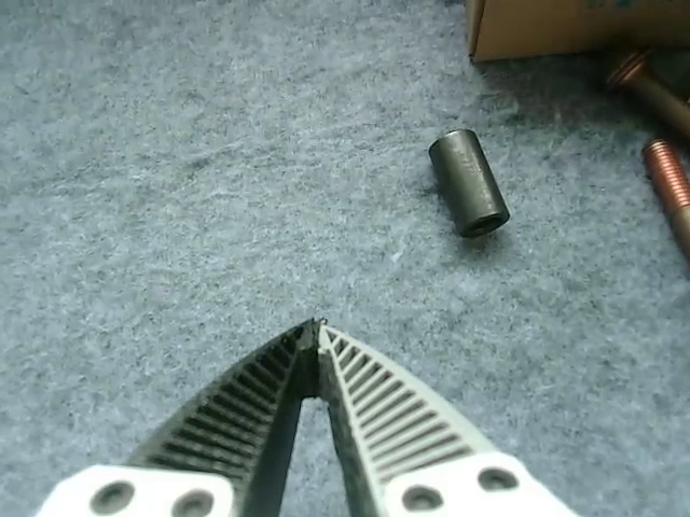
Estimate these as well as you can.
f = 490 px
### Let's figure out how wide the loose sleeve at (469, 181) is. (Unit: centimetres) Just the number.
1.8

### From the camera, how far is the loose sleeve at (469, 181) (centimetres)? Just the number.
16.3

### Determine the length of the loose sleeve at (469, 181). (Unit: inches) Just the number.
1.5

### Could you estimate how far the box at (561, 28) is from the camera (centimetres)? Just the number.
17.3

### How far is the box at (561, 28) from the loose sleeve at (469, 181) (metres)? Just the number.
0.067

